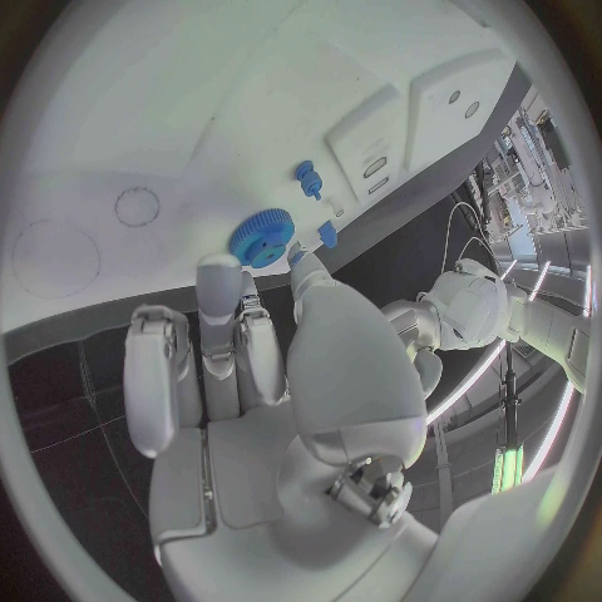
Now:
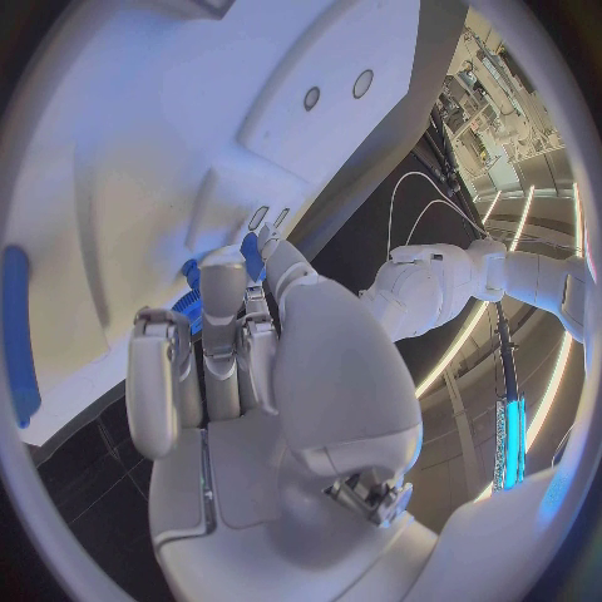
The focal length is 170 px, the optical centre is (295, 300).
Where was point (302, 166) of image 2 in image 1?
[417, 145]
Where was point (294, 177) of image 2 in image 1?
[405, 152]
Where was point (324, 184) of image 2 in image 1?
[405, 180]
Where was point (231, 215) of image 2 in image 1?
[372, 141]
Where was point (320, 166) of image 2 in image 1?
[420, 156]
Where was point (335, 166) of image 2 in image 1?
[422, 166]
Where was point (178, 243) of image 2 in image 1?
[325, 125]
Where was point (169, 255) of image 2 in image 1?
[311, 129]
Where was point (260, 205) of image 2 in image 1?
[384, 154]
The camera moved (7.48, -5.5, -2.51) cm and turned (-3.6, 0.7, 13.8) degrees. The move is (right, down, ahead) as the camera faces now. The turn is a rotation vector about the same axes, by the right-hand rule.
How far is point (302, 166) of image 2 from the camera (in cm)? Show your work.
Match in image 1: (417, 145)
Lens distortion: too large to triangulate
Estimated depth ≈ 12.7 cm
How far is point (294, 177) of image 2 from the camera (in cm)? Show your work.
Match in image 1: (405, 152)
Lens distortion: too large to triangulate
Estimated depth ≈ 13.7 cm
